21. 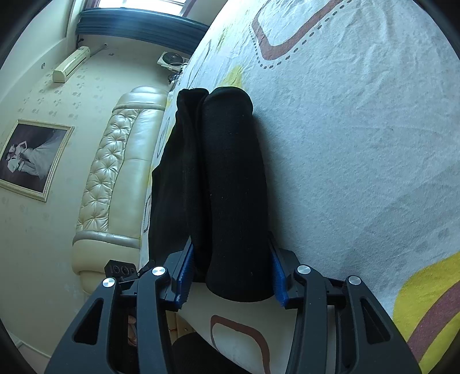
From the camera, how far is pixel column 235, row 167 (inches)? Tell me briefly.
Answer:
Close to 4.3in.
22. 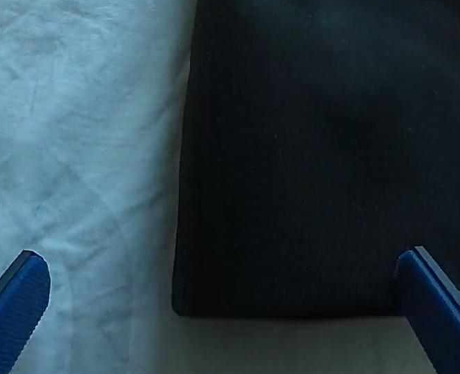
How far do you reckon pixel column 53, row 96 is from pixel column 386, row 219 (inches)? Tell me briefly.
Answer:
Roughly 5.1in in a straight line.
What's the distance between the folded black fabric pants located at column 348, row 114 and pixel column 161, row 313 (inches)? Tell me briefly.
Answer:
Roughly 3.7in.
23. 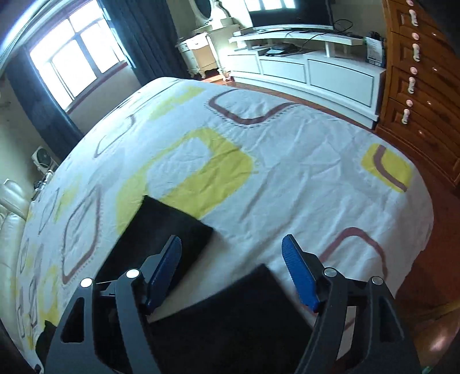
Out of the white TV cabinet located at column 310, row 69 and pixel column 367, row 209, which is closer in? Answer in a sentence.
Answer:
Pixel column 367, row 209 sits closer.
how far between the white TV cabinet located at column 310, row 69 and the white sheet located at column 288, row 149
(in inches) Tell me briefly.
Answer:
About 42.5in, straight-line.
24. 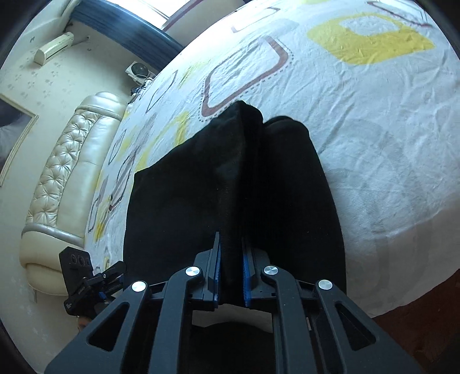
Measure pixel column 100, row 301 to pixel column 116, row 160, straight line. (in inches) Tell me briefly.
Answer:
About 35.1in apart.
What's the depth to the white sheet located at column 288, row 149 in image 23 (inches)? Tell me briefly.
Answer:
Roughly 10.5in from the viewpoint.
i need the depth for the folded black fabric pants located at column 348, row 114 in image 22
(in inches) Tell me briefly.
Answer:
Close to 5.6in.
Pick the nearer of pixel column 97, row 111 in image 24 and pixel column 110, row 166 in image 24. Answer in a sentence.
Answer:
Pixel column 110, row 166 in image 24 is closest.
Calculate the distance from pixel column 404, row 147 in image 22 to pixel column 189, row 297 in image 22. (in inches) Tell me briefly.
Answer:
About 3.7in.
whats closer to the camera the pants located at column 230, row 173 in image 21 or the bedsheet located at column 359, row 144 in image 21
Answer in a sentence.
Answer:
The closer one is the bedsheet.
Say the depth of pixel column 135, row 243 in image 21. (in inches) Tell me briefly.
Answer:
Approximately 39.8in.
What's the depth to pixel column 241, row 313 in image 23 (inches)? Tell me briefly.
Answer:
Somewhere near 5.9in.
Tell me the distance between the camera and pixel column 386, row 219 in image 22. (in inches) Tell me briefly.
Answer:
Looks like 5.4in.
